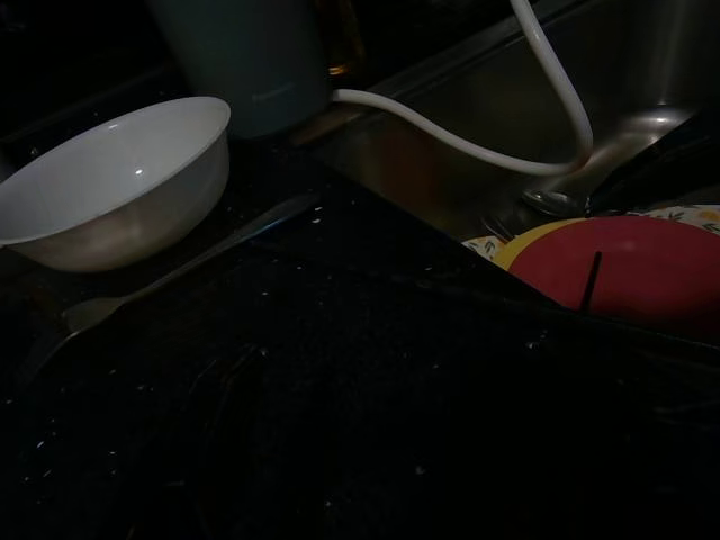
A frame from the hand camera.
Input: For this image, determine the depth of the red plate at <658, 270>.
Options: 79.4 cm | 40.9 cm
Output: 40.9 cm
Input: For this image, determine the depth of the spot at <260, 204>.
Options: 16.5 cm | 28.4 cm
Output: 28.4 cm
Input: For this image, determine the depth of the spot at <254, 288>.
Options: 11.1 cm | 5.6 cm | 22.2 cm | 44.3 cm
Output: 22.2 cm
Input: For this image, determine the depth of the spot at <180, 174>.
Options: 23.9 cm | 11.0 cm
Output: 23.9 cm
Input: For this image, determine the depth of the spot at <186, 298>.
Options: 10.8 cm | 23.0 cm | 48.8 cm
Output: 23.0 cm
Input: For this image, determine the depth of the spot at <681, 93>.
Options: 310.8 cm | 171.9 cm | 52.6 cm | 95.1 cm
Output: 52.6 cm
